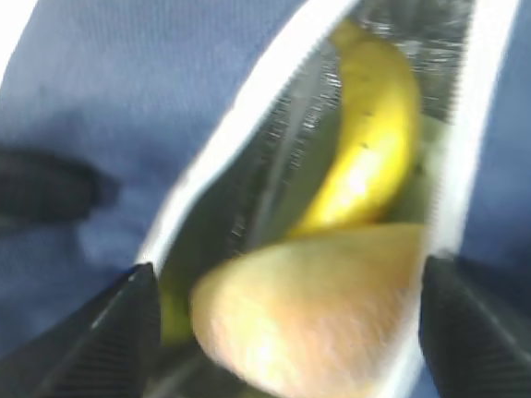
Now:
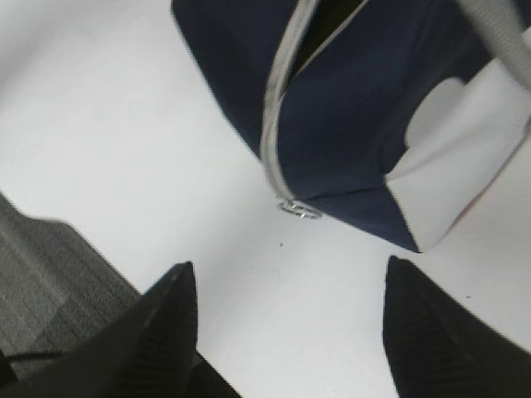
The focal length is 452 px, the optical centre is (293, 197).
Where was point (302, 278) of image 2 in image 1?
out of view
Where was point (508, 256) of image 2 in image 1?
out of view
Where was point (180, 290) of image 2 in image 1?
on the gripper
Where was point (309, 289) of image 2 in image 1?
out of view
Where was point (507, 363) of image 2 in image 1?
on the gripper
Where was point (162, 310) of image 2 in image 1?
on the gripper
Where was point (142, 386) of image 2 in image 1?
on the gripper
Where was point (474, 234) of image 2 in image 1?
out of view
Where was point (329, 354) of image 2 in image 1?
out of view
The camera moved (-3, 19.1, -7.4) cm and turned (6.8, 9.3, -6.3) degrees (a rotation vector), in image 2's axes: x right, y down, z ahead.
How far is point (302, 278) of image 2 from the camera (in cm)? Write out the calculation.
Same point in image 1: out of view, so can't triangulate
Depth by eye ~ 34.1 cm
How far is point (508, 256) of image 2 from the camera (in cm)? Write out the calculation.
Same point in image 1: out of view, so can't triangulate
Depth by eye ~ 30.6 cm
